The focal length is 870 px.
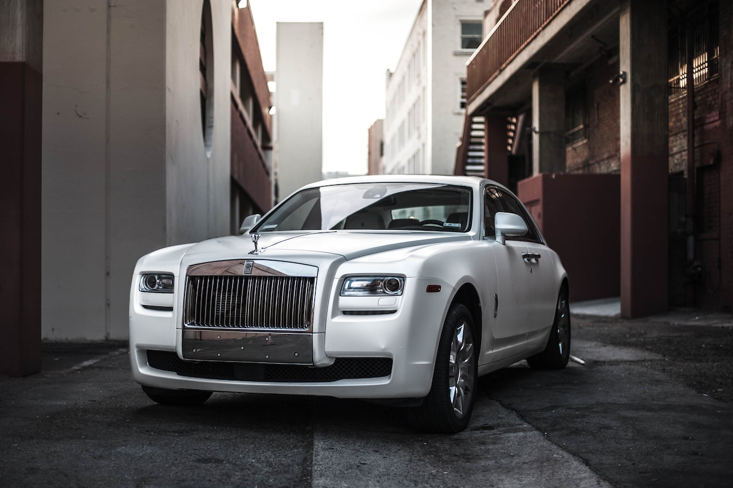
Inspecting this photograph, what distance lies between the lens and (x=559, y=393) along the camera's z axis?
643 centimetres

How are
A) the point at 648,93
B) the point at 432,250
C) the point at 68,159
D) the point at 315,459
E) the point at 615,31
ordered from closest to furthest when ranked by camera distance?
the point at 315,459 < the point at 432,250 < the point at 68,159 < the point at 648,93 < the point at 615,31

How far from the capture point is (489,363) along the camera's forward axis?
5.77 meters

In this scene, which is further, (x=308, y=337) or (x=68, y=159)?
(x=68, y=159)

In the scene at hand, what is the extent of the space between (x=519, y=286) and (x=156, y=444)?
3054 mm

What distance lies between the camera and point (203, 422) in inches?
198

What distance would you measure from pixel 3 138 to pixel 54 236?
328 cm

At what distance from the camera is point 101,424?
16.2 ft

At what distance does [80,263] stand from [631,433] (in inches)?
272

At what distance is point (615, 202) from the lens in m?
17.7

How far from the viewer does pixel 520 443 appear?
4.76 metres

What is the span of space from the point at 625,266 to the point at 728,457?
10.1 meters

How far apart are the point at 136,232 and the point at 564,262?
1007cm

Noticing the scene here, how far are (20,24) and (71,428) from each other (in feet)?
11.3

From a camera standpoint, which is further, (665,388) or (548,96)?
(548,96)

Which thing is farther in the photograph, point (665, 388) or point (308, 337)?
point (665, 388)

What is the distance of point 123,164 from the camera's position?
392 inches

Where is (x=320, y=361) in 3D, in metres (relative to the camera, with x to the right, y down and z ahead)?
(-0.24, 0.62, 4.60)

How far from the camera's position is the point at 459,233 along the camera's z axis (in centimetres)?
582

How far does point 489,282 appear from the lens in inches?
223

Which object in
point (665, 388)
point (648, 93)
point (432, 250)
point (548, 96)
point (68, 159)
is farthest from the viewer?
point (548, 96)

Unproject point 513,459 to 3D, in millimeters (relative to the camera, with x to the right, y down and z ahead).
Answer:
(743, 1088, 4414)

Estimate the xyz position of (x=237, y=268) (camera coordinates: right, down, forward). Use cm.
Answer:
(-71, 14, 484)
